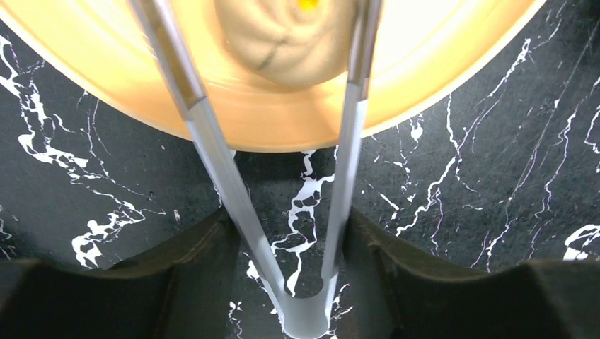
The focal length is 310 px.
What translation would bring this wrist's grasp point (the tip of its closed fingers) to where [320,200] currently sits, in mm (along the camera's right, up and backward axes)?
(17, 1, -26)

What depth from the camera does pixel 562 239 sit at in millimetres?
201

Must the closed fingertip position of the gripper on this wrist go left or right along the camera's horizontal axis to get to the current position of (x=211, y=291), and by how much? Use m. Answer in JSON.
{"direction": "left", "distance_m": 0.025}

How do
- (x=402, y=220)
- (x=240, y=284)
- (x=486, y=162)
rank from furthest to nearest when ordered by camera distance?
(x=240, y=284) → (x=402, y=220) → (x=486, y=162)

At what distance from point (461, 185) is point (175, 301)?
0.16m

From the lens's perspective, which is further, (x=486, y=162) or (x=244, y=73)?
(x=486, y=162)

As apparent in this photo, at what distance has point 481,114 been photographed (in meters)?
0.15

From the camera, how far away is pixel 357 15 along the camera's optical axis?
0.10m

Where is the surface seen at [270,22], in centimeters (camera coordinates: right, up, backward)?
(-0.8, 4.9, -9.9)

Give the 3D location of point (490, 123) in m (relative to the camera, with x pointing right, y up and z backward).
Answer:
(0.100, 0.025, -0.154)

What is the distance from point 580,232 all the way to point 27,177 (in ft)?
1.09

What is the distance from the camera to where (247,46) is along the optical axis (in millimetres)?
106

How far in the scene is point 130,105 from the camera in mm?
113

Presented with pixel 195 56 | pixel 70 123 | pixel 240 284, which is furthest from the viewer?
pixel 240 284

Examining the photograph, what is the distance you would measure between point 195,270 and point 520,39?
0.16 metres

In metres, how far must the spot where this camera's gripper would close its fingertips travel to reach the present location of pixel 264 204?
0.03

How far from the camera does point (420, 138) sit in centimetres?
15.7

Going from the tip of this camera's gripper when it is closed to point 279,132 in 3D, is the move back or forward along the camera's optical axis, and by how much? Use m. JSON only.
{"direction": "back", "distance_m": 0.025}

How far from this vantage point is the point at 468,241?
7.81 inches

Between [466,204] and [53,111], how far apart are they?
225 mm

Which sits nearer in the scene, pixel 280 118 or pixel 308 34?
pixel 308 34

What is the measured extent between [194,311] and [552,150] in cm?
19.2

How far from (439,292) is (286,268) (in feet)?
0.54

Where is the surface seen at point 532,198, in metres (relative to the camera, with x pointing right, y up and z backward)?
(0.143, -0.016, -0.182)

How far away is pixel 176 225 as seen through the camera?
182mm

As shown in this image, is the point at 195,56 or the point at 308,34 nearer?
the point at 308,34

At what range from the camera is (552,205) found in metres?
0.18
